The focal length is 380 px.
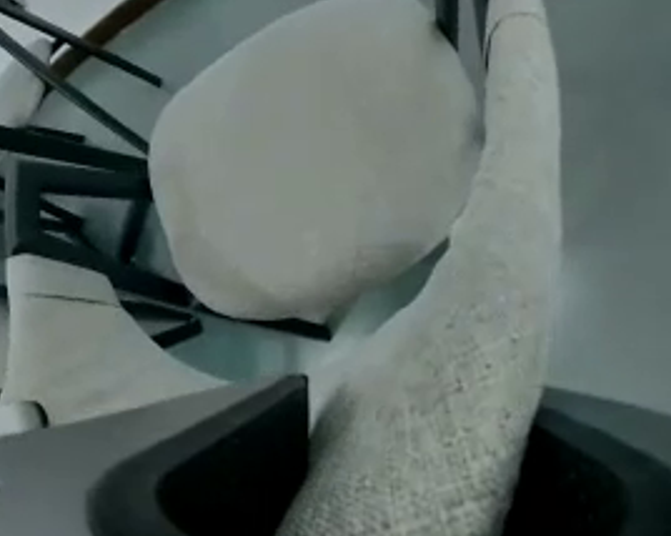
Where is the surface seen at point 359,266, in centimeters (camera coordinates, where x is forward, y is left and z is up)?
(39.2, -2.4, 0.1)

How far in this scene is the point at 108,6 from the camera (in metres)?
1.17

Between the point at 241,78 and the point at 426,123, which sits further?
the point at 241,78

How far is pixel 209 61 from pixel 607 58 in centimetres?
113.5

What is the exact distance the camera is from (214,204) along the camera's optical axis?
0.43 m

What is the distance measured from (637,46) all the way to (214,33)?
4.059ft

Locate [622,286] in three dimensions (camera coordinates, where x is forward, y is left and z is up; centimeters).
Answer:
(62.1, -55.8, -5.6)

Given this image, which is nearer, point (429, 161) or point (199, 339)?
point (429, 161)

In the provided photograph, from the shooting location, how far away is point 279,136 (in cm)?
40.6

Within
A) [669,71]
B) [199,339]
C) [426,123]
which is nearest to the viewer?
[426,123]

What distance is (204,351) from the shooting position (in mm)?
976

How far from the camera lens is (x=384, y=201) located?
37.2 cm

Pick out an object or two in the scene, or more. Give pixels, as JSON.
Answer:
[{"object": "backrest", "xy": [456, 316]}]

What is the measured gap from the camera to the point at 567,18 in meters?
0.67

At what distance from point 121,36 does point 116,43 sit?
0.120ft

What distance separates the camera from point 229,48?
3.438 ft

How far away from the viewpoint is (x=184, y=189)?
44.7 centimetres

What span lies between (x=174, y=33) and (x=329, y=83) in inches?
45.18
